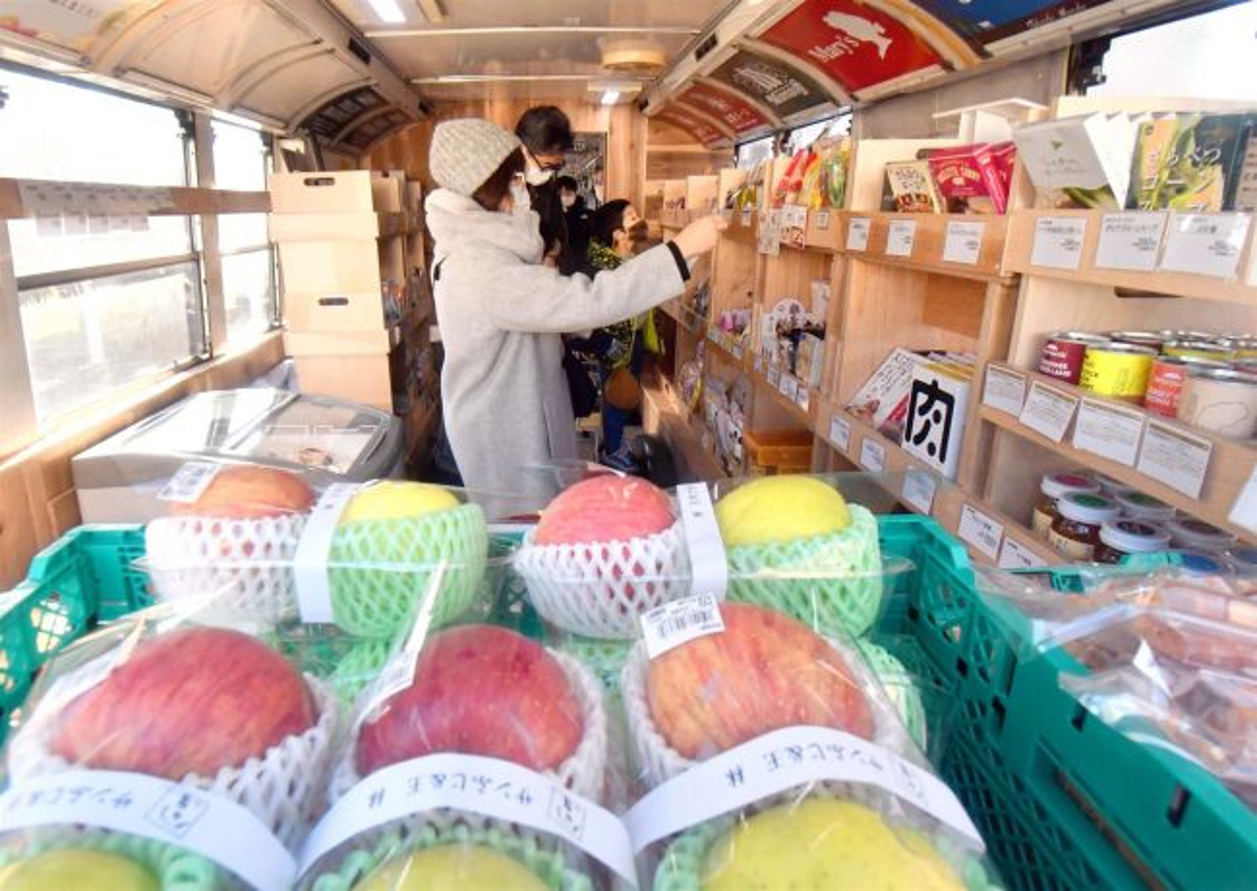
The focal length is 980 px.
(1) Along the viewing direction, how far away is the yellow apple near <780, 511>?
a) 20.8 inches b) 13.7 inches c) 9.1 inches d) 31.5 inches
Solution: a) 20.8 inches
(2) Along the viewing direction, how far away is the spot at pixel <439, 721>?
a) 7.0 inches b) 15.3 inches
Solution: b) 15.3 inches
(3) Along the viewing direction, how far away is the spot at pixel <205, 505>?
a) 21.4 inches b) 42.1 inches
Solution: a) 21.4 inches
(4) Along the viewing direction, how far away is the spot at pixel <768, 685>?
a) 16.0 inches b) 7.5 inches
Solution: a) 16.0 inches
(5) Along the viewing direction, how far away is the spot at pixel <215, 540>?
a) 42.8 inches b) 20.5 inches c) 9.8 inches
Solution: b) 20.5 inches
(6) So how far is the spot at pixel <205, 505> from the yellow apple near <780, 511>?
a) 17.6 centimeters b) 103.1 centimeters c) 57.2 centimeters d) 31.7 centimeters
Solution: d) 31.7 centimeters
